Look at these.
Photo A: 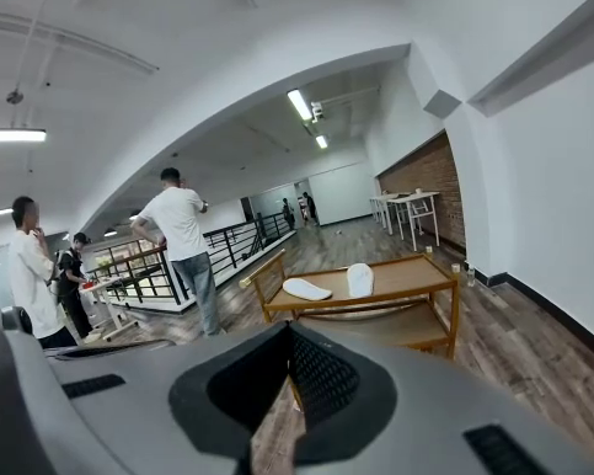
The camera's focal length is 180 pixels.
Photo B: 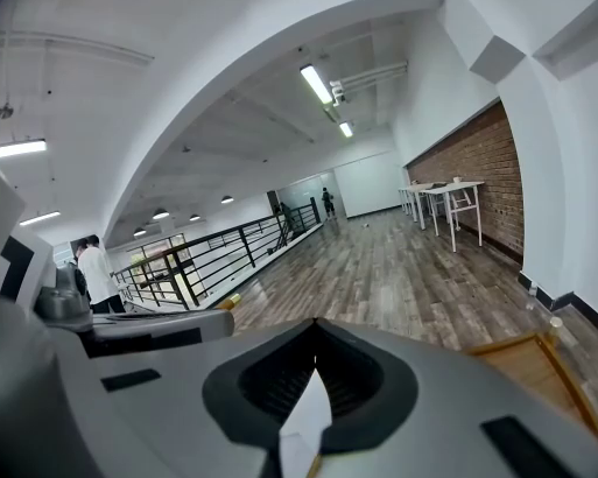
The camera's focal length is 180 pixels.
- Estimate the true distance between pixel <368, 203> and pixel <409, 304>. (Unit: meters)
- About 4.17 metres.
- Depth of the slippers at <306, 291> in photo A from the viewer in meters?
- About 0.68 metres.
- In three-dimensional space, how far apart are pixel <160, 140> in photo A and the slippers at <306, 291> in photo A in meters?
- About 2.49 metres.
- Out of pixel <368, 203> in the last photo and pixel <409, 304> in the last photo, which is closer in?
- Pixel <409, 304> in the last photo.
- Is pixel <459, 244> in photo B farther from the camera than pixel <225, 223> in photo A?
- No.
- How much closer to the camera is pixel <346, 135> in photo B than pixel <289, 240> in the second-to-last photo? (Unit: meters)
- 1.20 metres.
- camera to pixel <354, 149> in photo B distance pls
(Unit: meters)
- About 4.62 metres.
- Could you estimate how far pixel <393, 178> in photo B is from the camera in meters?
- About 4.52 metres.
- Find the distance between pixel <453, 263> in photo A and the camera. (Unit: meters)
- About 1.72 metres.
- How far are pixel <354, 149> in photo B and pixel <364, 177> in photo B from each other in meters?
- About 0.87 metres.
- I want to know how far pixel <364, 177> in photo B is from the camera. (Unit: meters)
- About 4.74 metres.
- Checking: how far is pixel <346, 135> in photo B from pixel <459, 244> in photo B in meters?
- About 4.23 metres.
